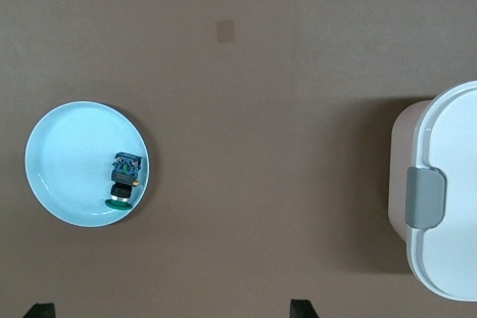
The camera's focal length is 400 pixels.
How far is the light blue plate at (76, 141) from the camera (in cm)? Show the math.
True span: about 18.4 cm
Opposite edges: (86, 101), (86, 226)
Span in pixels = 226 - 101 = 125 px
Depth = focal length * true span / span in pixels = 400 * 18.4 / 125 = 58.9 cm
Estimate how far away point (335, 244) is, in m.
0.580
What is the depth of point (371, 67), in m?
0.538
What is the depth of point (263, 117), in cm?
56.0
